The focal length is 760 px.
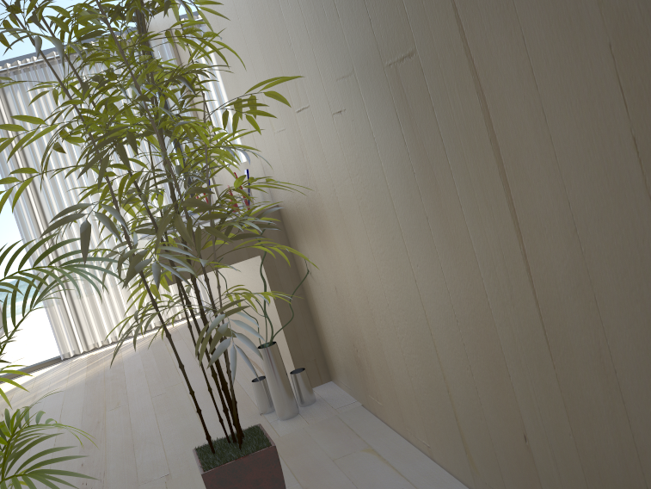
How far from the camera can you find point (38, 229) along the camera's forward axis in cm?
518

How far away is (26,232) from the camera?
17.0ft

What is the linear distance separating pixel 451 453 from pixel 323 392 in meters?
1.08

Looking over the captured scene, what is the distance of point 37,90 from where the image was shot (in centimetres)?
514

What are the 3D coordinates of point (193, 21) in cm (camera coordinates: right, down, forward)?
(-35, -60, 200)

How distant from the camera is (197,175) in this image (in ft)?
5.99

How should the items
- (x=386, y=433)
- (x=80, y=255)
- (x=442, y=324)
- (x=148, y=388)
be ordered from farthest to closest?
1. (x=80, y=255)
2. (x=148, y=388)
3. (x=386, y=433)
4. (x=442, y=324)

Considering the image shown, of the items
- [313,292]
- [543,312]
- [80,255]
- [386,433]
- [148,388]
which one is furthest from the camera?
[80,255]

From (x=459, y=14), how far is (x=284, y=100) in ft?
2.65

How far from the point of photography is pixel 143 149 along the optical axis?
211 inches

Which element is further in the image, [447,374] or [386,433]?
[386,433]

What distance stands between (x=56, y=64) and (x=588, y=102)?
477cm

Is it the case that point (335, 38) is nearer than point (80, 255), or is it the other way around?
point (335, 38)

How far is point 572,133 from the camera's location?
1131 mm

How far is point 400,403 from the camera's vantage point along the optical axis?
2.39 meters

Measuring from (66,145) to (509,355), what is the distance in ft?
14.4

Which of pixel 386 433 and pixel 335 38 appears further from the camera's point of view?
pixel 386 433

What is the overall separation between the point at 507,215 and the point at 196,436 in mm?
2011

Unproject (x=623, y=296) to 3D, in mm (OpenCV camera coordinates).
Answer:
(436, 76, 1150)

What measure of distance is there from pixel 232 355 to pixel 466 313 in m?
0.52

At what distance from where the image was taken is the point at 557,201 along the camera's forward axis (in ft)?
4.02

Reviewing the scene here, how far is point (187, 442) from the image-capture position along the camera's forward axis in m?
2.99

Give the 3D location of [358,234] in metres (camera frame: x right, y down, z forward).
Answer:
(0.10, -0.03, 2.24)
